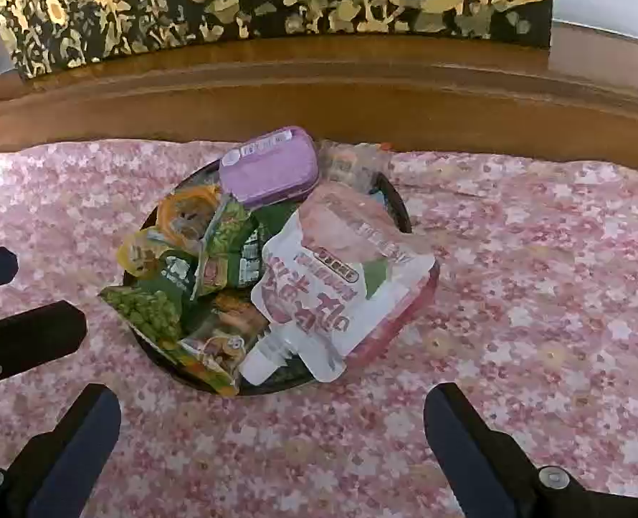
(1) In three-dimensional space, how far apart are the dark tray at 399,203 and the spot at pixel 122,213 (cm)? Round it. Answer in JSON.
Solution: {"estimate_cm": 21}
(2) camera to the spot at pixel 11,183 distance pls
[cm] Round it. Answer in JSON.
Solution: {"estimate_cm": 37}
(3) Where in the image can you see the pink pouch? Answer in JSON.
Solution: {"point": [331, 289]}
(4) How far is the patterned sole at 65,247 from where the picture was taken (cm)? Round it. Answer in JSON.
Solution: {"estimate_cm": null}
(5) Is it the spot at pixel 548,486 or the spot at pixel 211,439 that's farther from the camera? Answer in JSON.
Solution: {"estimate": "spot at pixel 211,439"}
